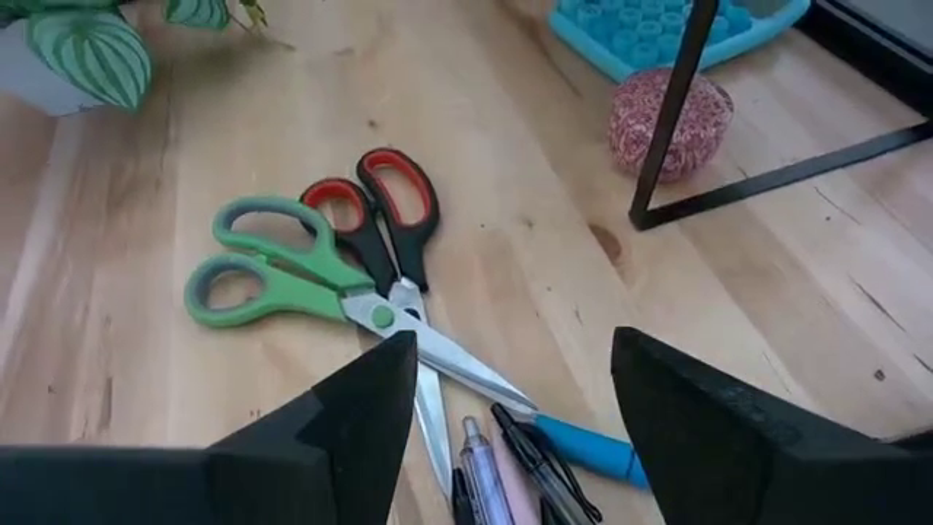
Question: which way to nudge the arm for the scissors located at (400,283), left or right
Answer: left

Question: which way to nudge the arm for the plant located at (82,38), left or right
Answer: left

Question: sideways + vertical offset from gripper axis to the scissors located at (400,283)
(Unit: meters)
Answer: left by 0.045 meters and down by 0.035 meters

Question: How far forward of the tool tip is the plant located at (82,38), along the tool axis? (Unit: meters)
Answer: 0.199 meters

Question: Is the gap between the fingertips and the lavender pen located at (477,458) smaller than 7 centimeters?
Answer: no

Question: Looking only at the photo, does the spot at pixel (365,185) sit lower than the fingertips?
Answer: no

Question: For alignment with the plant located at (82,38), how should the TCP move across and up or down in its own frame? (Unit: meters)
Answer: left by 0.231 meters and up by 0.084 meters

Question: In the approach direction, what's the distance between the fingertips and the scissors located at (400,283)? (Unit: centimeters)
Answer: 12.3 centimeters

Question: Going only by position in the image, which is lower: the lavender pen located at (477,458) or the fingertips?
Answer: the lavender pen located at (477,458)

